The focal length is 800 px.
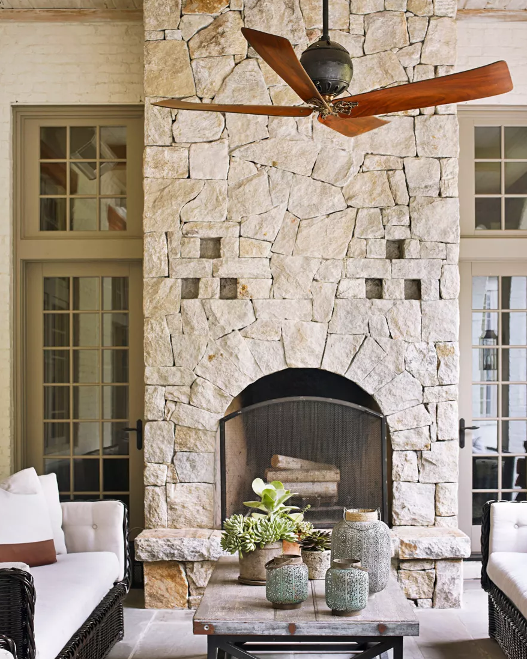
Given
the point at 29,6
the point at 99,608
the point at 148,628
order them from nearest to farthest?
the point at 99,608 < the point at 148,628 < the point at 29,6

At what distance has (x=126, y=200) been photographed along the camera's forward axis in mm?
5330

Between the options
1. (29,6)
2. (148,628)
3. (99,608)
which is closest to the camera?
(99,608)

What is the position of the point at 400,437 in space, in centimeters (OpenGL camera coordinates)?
(81, -63, -473)

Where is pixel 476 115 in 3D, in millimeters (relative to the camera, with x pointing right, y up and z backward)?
(1424, 1434, -5264)

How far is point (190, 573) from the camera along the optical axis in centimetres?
466

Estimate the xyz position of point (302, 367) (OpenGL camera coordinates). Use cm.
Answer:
(23, -23, -476)

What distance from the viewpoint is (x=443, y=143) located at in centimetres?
468

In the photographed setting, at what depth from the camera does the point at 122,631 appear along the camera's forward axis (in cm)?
414

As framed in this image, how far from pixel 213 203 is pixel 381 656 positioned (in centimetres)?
260

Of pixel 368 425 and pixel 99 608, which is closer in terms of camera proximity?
pixel 99 608

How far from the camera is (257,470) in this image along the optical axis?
15.8ft

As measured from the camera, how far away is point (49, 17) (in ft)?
17.2

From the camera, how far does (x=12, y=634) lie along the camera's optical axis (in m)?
2.87

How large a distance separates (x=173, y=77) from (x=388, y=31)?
4.30 feet

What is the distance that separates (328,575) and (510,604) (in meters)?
1.07

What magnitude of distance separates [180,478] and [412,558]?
141 centimetres

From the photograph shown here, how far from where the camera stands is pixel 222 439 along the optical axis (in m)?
4.82

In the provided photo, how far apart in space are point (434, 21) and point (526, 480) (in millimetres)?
2987

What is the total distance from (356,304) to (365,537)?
178 cm

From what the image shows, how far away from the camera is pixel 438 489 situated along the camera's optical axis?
473cm

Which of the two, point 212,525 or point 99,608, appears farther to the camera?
point 212,525

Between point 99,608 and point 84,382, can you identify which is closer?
point 99,608
